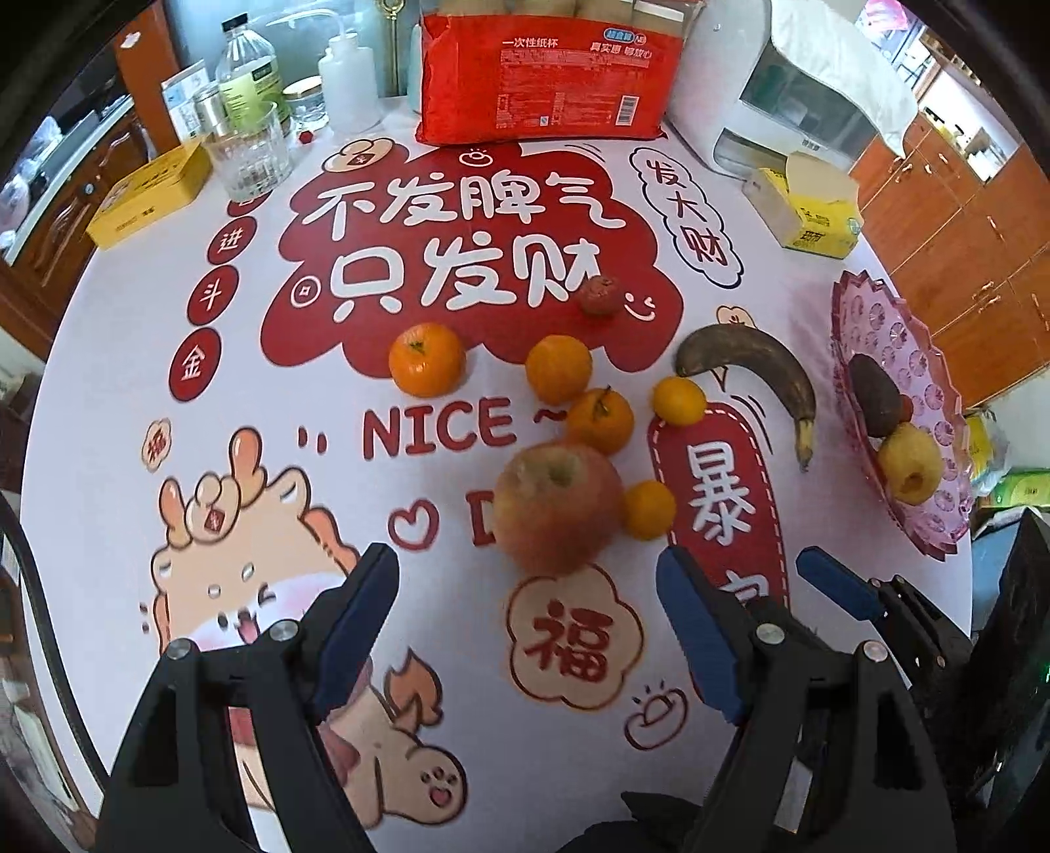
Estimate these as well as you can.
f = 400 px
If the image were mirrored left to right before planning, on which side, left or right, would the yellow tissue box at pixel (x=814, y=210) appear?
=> left
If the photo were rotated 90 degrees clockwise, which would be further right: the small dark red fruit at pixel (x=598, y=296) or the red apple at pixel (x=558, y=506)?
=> the small dark red fruit
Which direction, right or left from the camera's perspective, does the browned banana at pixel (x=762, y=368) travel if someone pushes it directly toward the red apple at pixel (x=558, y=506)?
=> left
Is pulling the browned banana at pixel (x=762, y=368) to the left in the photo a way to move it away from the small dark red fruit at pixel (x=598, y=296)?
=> no
